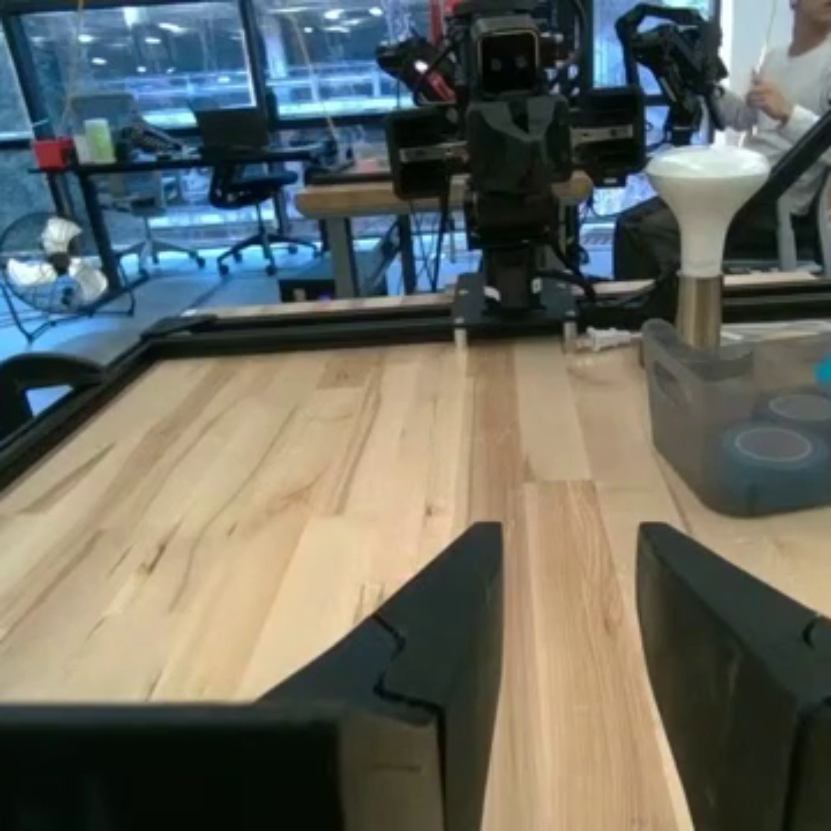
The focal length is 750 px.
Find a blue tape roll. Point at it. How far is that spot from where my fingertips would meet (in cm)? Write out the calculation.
Where the fingertips would meet: pixel (575, 553), depth ≈ 11.0 cm
Blue tape roll: pixel (774, 453), depth ≈ 41.1 cm
Ahead = object depth - fingertip depth = 41.1 - 11.0 = 30.1 cm
Right of the fingertips ≈ 13.8 cm
Down from the fingertips ≈ -0.2 cm
Total distance = √(ahead² + right² + down²) = √(30.1² + 13.8² + (-0.2)²) = 33.1 cm
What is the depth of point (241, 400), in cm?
63.7
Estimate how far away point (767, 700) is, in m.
0.065
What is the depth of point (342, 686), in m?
0.060
